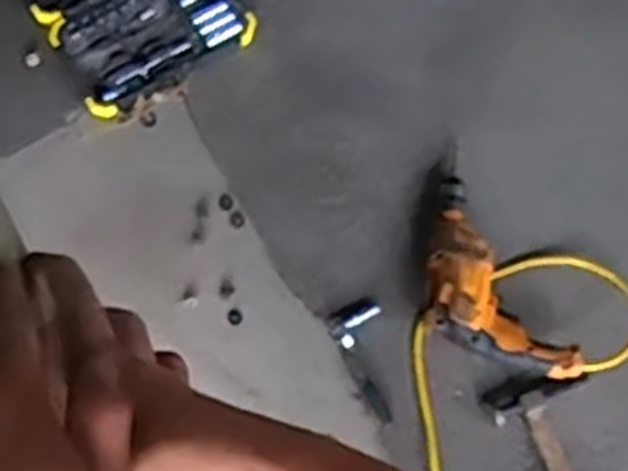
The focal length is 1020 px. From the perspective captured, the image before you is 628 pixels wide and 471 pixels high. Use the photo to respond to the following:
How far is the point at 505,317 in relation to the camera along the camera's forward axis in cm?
129.8

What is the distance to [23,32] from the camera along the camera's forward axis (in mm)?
1405

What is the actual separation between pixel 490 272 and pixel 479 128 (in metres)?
0.271

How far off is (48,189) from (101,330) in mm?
939

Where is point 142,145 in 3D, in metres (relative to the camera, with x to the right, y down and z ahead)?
(-0.233, -0.123, 1.374)

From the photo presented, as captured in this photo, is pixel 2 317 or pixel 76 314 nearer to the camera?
pixel 2 317

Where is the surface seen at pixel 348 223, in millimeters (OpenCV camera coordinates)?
(43, -15, 1385)

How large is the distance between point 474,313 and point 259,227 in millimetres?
297

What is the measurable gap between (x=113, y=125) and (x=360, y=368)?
1.525 feet

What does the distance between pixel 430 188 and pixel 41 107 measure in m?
0.539

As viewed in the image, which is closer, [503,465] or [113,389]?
[113,389]

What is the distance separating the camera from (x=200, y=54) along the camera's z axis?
1419 millimetres

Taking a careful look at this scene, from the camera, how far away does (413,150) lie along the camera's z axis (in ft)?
4.796

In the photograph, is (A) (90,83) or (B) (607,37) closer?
(A) (90,83)

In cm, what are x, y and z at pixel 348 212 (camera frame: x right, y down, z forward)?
(4.3, -2.9, 138.9)

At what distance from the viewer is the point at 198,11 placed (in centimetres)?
143.7

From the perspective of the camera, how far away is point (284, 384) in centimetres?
132.1

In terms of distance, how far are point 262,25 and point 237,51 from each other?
55 mm

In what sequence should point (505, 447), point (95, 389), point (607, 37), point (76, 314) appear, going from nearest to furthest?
point (95, 389) → point (76, 314) → point (505, 447) → point (607, 37)

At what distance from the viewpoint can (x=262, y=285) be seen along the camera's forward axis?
4.418 feet

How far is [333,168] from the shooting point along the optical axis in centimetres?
140.7

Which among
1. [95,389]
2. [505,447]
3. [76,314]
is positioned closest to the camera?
[95,389]

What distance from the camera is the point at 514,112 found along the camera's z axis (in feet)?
5.012
